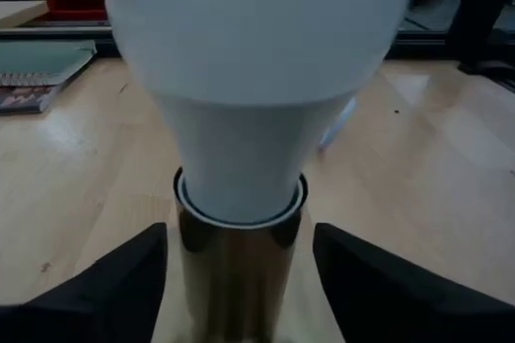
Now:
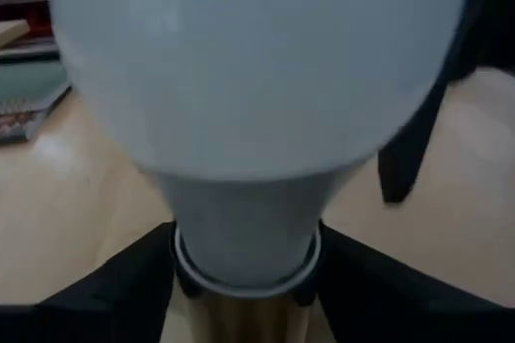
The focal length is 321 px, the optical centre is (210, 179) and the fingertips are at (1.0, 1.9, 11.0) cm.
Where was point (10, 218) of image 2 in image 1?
[19, 180]
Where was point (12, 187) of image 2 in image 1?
[22, 154]
